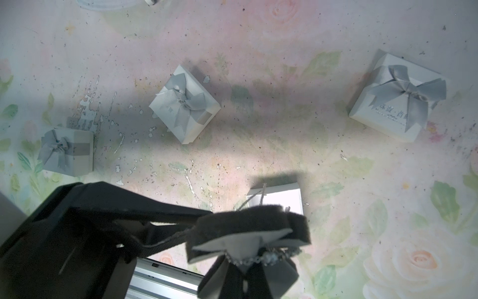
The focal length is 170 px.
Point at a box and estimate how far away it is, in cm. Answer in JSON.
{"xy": [186, 107], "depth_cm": 23.2}
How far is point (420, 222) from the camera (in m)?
0.218
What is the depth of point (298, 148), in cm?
24.3
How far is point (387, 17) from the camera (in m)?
0.213
